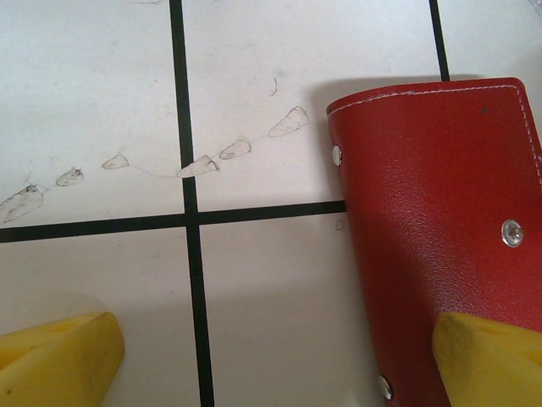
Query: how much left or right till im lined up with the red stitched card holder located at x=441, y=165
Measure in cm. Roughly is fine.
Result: 5 centimetres right.
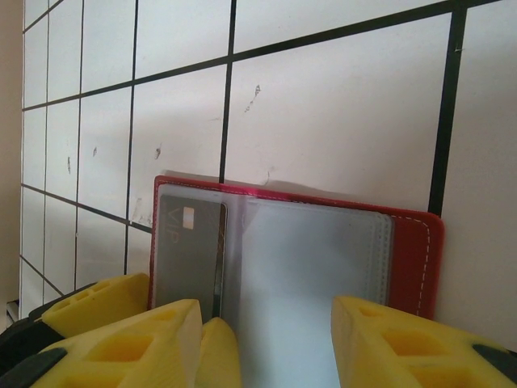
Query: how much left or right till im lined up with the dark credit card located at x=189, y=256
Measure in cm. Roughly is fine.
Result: 4 centimetres left.
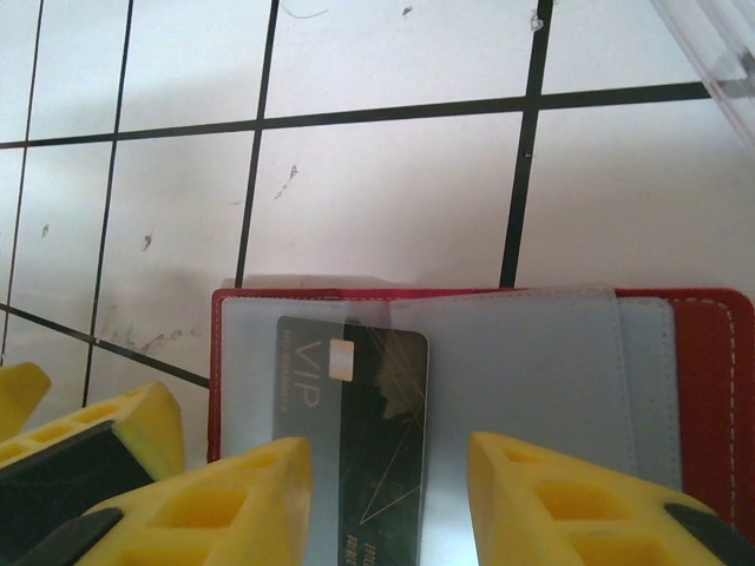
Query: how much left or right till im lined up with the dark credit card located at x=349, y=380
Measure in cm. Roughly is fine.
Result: 1 centimetre left.
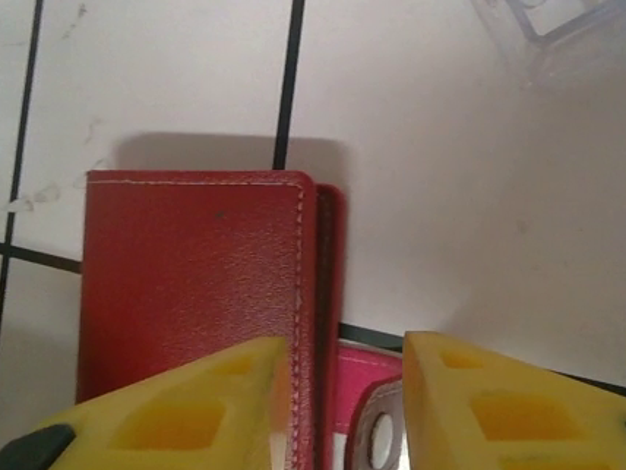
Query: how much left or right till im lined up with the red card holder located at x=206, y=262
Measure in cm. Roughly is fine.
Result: 3 centimetres left.
